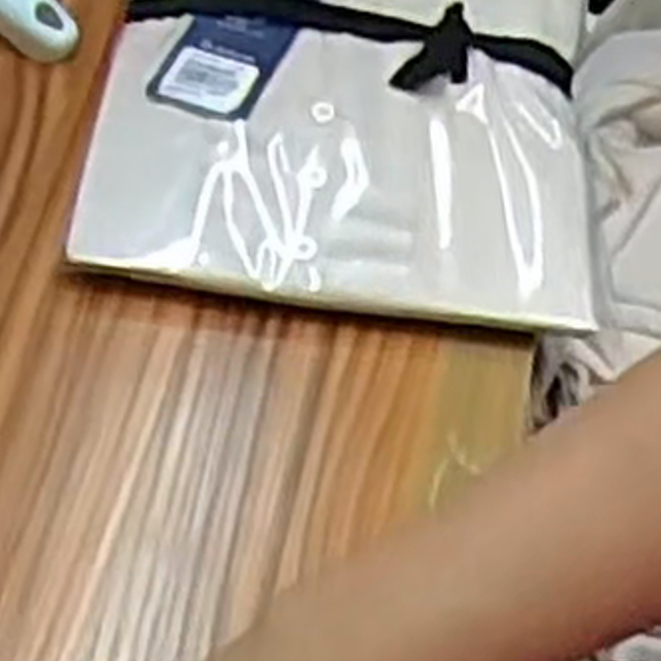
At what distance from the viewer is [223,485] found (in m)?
0.551

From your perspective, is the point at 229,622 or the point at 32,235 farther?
the point at 32,235

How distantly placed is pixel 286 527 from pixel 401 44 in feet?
0.759

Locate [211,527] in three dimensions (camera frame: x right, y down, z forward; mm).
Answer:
(-42, 70, 540)

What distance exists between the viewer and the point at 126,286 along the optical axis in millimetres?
595

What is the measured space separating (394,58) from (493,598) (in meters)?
0.333

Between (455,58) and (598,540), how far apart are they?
324mm

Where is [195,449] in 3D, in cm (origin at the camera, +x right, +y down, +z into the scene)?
(-5.0, 4.4, 55.9)

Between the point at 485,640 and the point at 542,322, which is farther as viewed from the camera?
the point at 542,322

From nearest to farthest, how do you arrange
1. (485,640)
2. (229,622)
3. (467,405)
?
(485,640), (229,622), (467,405)

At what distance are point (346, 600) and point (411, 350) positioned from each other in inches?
8.52

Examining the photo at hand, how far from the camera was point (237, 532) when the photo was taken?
0.540 meters

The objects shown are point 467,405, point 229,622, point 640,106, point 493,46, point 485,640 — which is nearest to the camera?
point 485,640

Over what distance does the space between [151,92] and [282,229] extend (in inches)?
3.46

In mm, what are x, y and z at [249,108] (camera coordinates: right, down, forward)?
(-34, -92, 631)

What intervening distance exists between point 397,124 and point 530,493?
0.282 meters

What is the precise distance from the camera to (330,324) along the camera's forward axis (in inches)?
23.65

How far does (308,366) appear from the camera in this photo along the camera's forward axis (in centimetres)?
59.4

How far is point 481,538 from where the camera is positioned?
0.388 metres

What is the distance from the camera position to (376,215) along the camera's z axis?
0.609 meters

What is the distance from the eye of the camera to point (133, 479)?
546 millimetres

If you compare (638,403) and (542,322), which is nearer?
(638,403)

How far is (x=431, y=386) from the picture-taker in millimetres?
596
